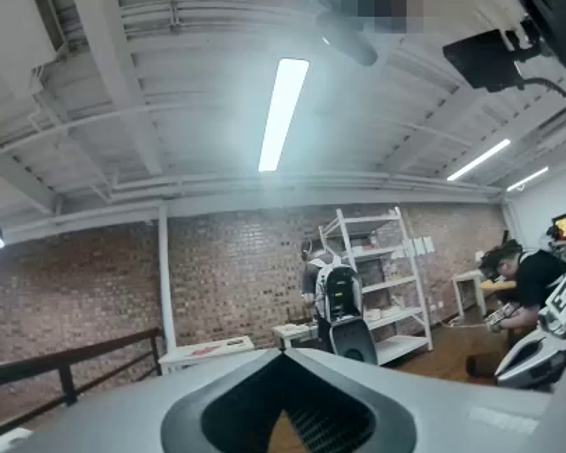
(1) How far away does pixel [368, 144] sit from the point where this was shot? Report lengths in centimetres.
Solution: 277.1 cm
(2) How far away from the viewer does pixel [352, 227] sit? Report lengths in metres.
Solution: 2.530 m
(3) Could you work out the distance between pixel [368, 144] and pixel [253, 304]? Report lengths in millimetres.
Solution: 2610 mm
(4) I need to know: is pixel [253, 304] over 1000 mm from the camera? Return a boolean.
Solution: True
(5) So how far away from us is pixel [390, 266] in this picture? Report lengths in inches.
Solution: 101.9 in
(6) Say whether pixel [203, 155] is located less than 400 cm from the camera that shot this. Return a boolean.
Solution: True
